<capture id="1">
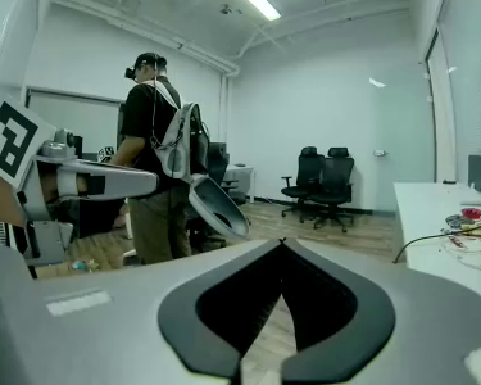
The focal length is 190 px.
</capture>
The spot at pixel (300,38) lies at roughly two hundred fifty-six centimetres from the camera.
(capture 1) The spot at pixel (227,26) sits two hundred sixty-two centimetres from the camera.
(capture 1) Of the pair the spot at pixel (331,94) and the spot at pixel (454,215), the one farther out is the spot at pixel (331,94).
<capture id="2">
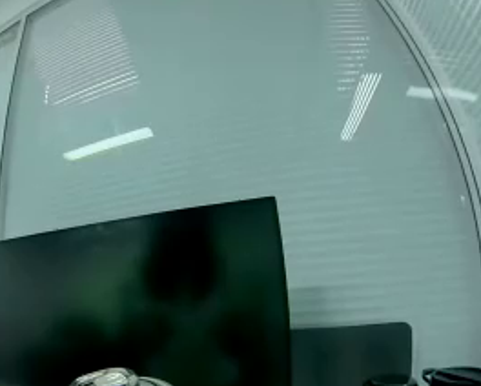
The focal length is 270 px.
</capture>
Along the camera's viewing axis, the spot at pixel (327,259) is fifty-seven centimetres out.
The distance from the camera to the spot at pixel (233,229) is forty-four centimetres.
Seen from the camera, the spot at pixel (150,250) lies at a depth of forty-two centimetres.
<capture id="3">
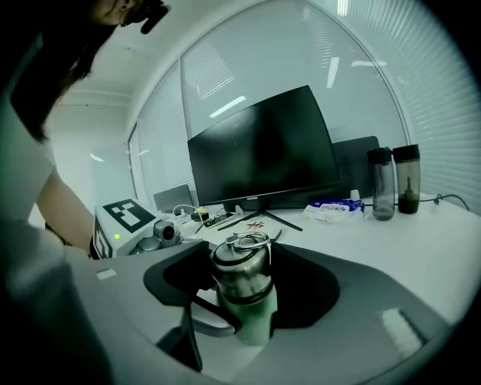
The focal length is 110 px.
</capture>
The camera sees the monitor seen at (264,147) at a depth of thirty-eight centimetres.
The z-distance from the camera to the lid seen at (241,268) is seven centimetres.
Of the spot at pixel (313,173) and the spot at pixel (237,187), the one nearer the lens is the spot at pixel (313,173).
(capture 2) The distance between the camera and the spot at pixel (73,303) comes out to thirty-nine centimetres.
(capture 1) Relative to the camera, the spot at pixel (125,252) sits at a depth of two hundred fourteen centimetres.
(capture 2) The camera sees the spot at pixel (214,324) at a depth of thirty-eight centimetres.
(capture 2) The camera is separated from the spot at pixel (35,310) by thirty-eight centimetres.
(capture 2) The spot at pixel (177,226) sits forty-four centimetres from the camera.
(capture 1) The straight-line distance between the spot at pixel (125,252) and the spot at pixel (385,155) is three hundred forty-six centimetres.
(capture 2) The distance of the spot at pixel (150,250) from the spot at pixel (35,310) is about twenty-six centimetres.
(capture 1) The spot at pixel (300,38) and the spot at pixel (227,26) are one hundred thirty-four centimetres apart.
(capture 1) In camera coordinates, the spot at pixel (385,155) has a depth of two hundred sixteen centimetres.
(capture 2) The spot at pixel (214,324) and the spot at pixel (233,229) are fifteen centimetres apart.
